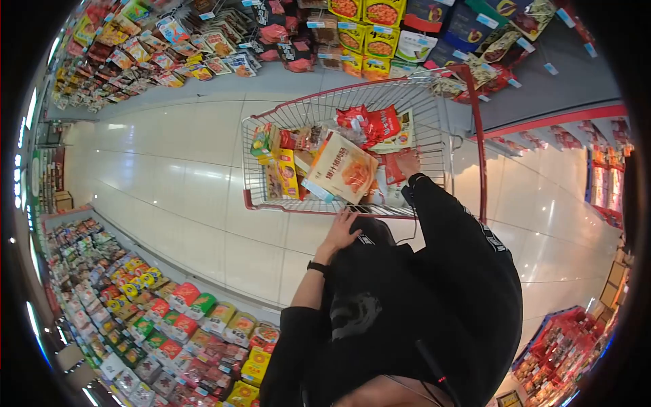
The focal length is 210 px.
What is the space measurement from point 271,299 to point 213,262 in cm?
73.6

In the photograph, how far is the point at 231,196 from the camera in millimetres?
1753

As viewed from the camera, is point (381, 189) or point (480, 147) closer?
point (480, 147)

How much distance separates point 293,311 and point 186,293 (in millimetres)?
1950

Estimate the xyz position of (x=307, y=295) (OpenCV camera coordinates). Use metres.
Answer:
(-0.037, 0.222, 0.468)

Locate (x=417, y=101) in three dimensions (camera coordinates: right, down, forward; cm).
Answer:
(37.9, -40.8, 70.0)

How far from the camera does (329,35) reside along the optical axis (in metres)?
0.846

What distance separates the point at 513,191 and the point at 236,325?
2.747 meters

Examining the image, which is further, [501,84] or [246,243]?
[246,243]

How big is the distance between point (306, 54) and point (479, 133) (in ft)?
3.437

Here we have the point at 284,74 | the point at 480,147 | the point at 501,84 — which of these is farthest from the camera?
the point at 284,74

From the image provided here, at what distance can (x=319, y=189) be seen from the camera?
0.886m

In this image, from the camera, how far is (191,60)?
120.4 centimetres

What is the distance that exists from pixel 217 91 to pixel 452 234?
2077mm

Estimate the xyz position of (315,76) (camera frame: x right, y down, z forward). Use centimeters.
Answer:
(-5.7, -93.5, 133.4)

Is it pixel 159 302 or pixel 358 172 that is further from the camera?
pixel 159 302

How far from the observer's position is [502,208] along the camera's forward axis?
1.304 meters

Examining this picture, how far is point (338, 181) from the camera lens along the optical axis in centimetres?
85.2

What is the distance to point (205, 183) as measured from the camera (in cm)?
182.9

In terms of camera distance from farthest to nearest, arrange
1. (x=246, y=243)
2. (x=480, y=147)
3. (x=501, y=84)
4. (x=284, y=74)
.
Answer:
(x=246, y=243), (x=284, y=74), (x=501, y=84), (x=480, y=147)

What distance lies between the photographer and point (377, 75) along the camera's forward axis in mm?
1151

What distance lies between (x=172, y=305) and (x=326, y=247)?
79.73 inches

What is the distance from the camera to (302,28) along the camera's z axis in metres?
0.835
